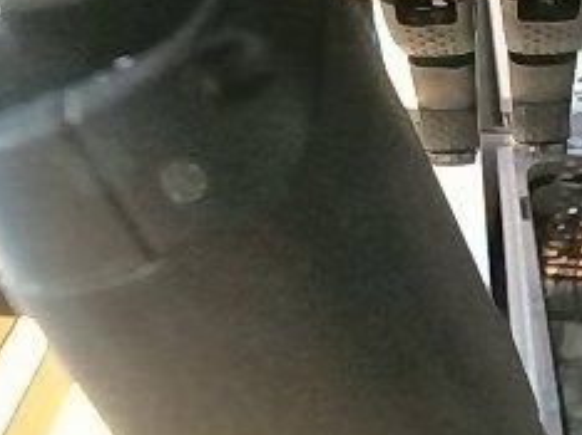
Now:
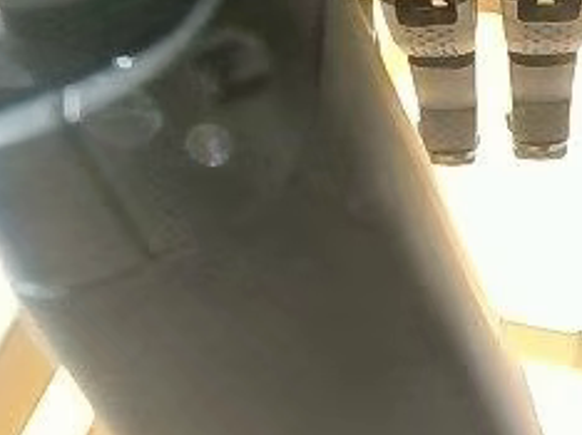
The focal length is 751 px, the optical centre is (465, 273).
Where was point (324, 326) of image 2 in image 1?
on the gripper
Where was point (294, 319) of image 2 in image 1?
on the gripper
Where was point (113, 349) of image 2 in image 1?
on the gripper
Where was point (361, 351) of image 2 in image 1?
on the gripper
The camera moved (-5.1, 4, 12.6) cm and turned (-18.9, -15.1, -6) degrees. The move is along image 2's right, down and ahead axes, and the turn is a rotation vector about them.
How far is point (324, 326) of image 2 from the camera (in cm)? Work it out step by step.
In image 1: it moves with the camera, so can't triangulate
Estimated depth ≈ 6.0 cm
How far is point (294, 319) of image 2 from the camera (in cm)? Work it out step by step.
In image 1: it moves with the camera, so can't triangulate
Estimated depth ≈ 5.9 cm
